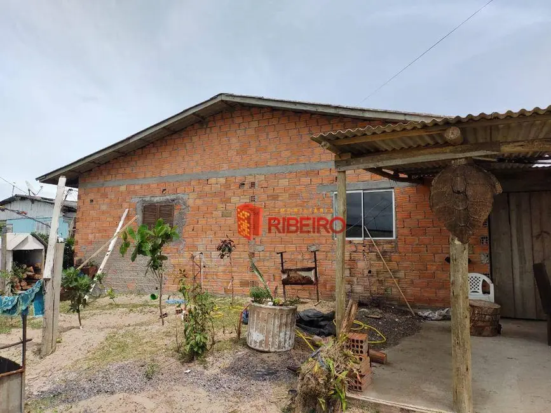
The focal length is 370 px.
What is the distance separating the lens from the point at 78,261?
11242mm

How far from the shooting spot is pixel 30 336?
22.8ft

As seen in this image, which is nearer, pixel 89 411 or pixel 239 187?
pixel 89 411

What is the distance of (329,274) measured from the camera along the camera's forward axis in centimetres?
826

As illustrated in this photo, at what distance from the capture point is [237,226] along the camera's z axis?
30.8 ft

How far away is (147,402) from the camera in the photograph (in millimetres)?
4074

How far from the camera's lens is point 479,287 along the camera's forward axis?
22.6 ft

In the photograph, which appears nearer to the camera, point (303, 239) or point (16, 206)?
point (303, 239)

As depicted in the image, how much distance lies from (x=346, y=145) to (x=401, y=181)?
2.78m

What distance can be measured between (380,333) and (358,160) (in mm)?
2967

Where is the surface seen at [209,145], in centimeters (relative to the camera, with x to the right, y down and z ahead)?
(-179, -164, 1007)

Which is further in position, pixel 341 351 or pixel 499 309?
pixel 499 309

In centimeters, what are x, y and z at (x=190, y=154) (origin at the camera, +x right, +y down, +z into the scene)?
(-235, -143, 1029)

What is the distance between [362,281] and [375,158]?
13.8 feet

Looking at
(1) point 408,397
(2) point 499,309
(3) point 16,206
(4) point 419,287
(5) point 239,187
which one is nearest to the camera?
(1) point 408,397

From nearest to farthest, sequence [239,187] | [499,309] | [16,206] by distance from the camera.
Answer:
[499,309], [239,187], [16,206]

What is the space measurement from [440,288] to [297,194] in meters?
3.61

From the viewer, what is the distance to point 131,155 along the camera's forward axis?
11.0m

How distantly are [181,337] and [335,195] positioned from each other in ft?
14.4

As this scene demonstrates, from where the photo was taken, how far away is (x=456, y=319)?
3492 mm

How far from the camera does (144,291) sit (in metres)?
10.4

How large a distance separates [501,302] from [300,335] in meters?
4.27

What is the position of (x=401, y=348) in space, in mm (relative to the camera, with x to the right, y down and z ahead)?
(1790, 2020, 5297)
